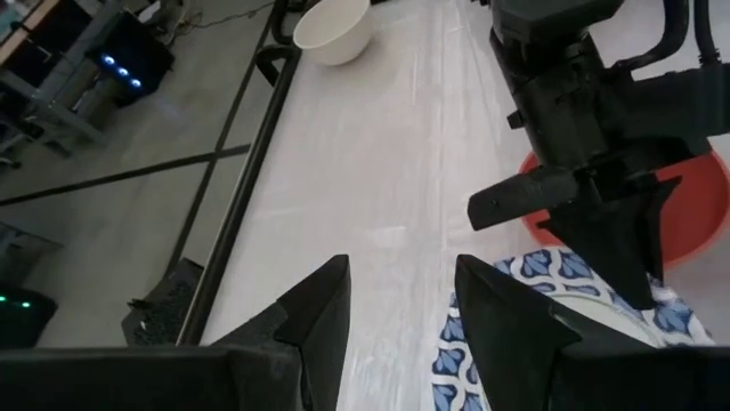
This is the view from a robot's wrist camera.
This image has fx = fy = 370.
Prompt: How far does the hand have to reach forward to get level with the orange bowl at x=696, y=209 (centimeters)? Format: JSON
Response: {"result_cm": 16.2}

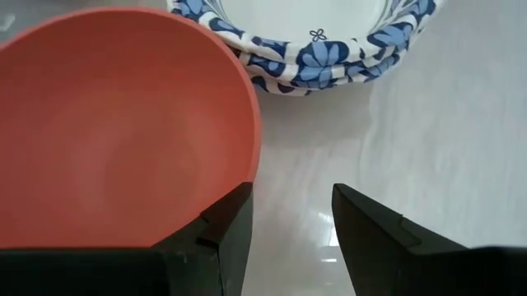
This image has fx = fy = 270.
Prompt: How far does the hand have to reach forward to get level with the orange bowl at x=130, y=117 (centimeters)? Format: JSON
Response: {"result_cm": 8.2}

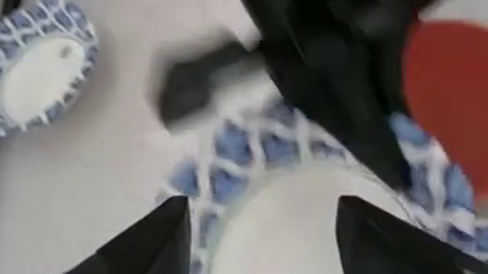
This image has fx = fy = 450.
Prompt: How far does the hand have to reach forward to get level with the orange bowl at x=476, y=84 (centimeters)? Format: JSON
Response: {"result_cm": 26.6}

